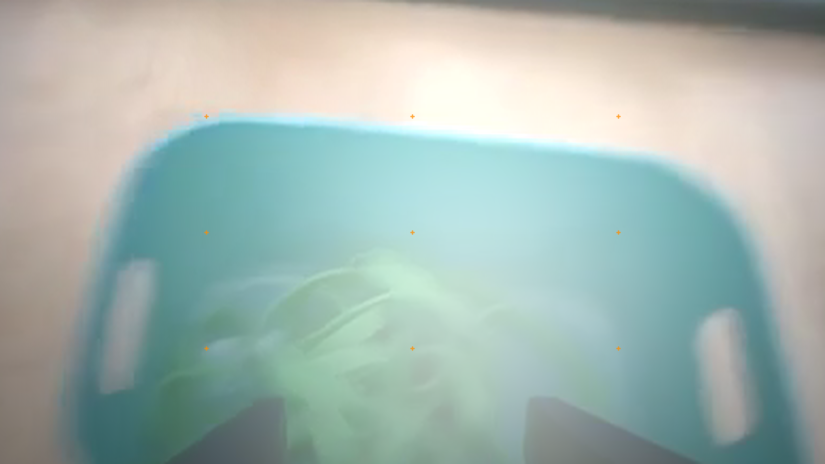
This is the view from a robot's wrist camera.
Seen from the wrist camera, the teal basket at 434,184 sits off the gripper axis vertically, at 0.026 m up.
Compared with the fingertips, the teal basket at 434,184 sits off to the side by 0.014 m to the right.
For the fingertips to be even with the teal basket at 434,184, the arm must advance 0.091 m.
